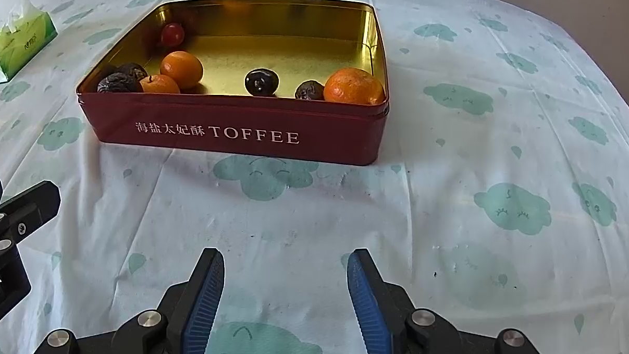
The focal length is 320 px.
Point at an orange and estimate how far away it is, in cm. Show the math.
Pixel: (348, 85)
Edge pixels: (326, 83), (383, 88)
Apparent span = √((383 − 326)² + (88 − 83)²) = 57 px
True span ≈ 3.9 cm
Distance from the camera = focal length × true span ÷ apparent span = 320 × 3.9 ÷ 57 = 21.9 cm
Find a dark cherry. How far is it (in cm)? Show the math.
Pixel: (261, 83)
Edge pixels: (244, 82), (278, 82)
Apparent span = 278 − 244 = 34 px
True span ≈ 2.7 cm
Distance from the camera = focal length × true span ÷ apparent span = 320 × 2.7 ÷ 34 = 25.4 cm
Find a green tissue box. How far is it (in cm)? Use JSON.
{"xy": [27, 31], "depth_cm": 35.2}
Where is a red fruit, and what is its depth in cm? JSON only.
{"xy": [172, 36], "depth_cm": 32.2}
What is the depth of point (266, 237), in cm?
18.6
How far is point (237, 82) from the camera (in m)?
0.28
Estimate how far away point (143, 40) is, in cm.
29.7
